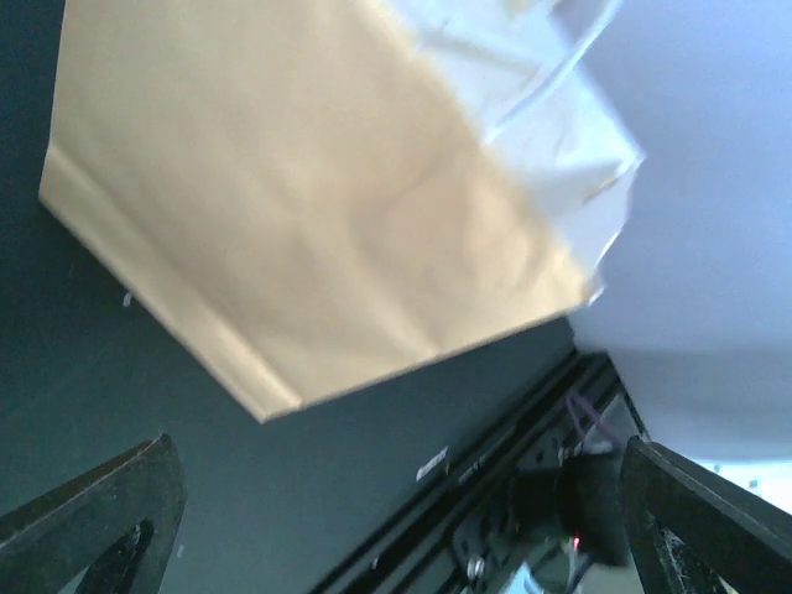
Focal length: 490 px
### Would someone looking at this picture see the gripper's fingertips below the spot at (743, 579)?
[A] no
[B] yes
A

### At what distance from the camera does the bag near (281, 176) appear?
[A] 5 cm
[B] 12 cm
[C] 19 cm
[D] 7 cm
C

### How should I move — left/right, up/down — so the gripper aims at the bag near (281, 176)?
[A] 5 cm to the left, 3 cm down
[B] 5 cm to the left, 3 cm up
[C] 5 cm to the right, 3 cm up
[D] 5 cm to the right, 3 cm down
B

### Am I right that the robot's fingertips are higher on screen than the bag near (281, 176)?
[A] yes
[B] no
B

